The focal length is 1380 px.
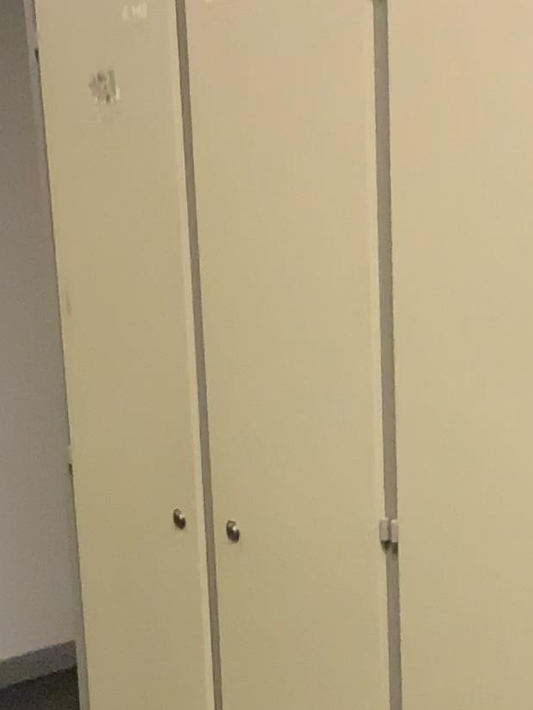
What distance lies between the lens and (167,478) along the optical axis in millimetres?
2177

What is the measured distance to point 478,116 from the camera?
5.17 ft

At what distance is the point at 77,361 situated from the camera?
2.21m

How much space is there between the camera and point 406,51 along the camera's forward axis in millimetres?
1648

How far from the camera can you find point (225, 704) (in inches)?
83.5

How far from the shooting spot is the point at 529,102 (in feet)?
4.99

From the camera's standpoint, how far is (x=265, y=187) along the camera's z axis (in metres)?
1.89

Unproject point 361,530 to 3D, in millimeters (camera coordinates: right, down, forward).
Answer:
(126, 232, 1812)

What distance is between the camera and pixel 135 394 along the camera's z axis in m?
2.18

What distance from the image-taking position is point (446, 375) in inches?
65.4
